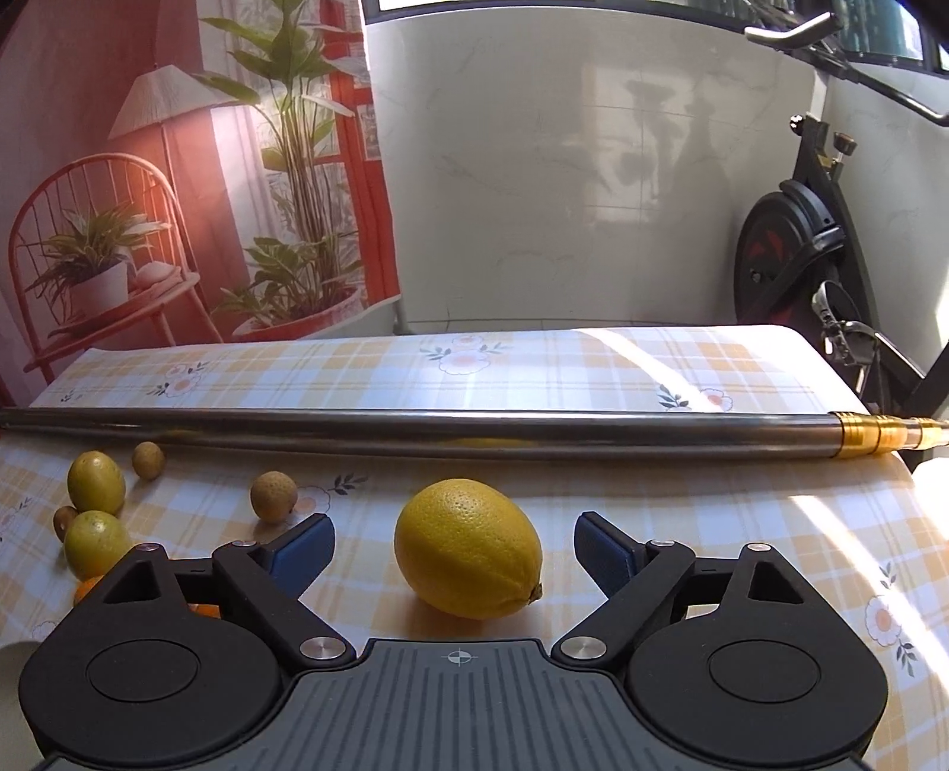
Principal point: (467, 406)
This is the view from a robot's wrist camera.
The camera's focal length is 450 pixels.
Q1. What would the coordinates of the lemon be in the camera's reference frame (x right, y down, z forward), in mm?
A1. 5, 46, 150

